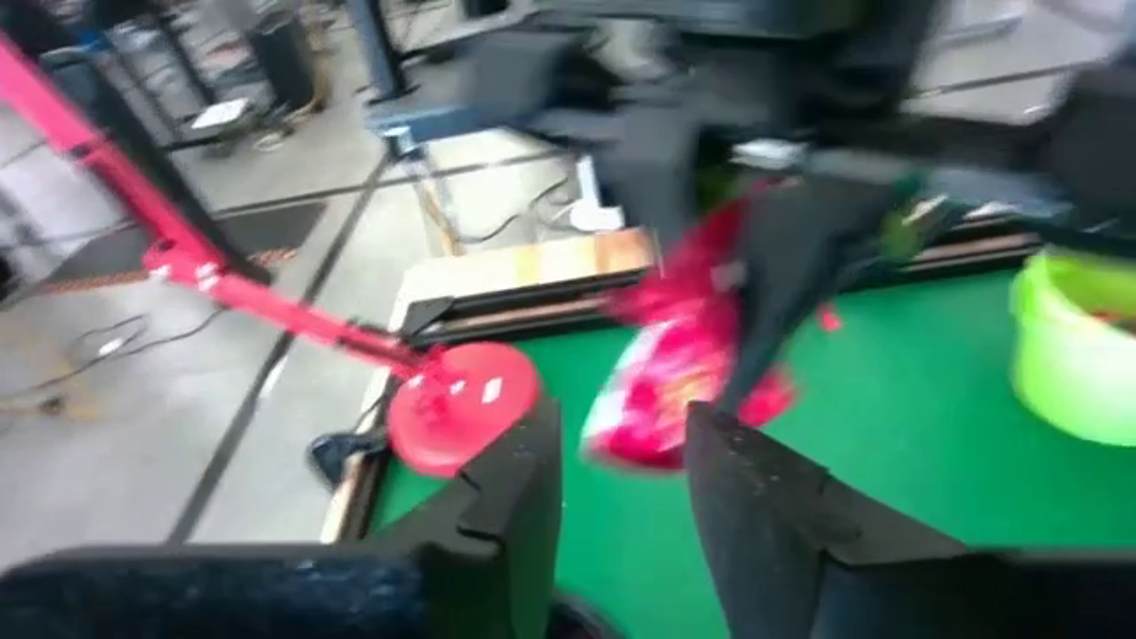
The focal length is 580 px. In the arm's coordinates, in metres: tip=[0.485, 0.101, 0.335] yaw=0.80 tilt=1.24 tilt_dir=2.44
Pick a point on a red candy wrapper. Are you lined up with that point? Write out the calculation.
Red candy wrapper: pixel (677, 362)
Going straight down, the gripper lands: below the image
Gap right in the image ≈ 0.013 m
Gap up in the image ≈ 0.034 m
Image right, in the arm's axes = (cos(yaw), sin(yaw)) = (cos(0.80), sin(0.80)) = (0.697, 0.717)
Image up, in the arm's axes = (-sin(yaw), cos(yaw)) = (-0.717, 0.697)
Move = gap right × image right + gap up × image up = 0.013 × (0.697, 0.717) + 0.034 × (-0.717, 0.697) = (-0.015, 0.033) m
New position = tip + move = (0.485, 0.101) + (-0.015, 0.033) = (0.470, 0.134) m
Length of the move = √((-0.015)² + 0.033²) = 0.036 m
Lined up (within 0.02 m)? 0.036 ≥ 0.02, so no
